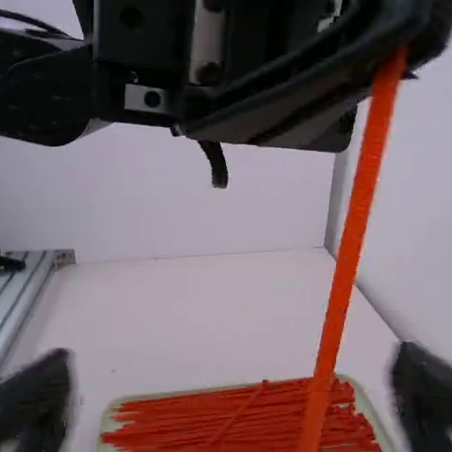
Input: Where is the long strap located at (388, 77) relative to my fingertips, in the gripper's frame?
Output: Right 30 millimeters, up 68 millimeters, forward 7 millimeters
